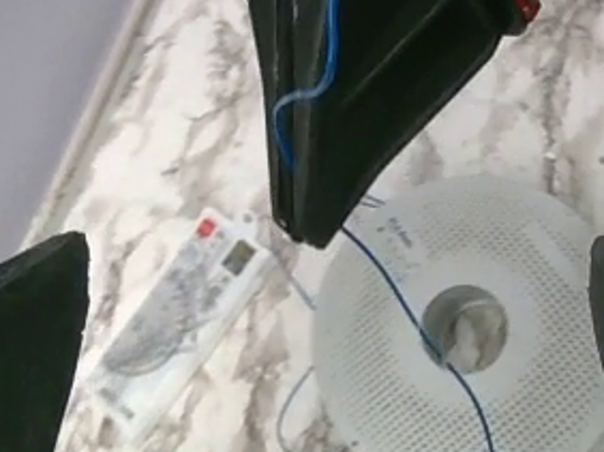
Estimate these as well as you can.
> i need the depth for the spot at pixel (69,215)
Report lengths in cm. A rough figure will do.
76 cm from the camera.
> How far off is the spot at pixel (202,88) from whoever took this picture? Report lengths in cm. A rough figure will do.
It's about 74 cm away.
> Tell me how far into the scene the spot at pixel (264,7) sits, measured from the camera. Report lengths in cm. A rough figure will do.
I'd estimate 22 cm.
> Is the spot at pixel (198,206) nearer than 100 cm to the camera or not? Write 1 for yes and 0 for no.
1
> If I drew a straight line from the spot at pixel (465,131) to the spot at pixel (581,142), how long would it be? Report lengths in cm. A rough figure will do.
Close to 9 cm.
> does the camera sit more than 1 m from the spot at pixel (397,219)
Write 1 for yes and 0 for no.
0
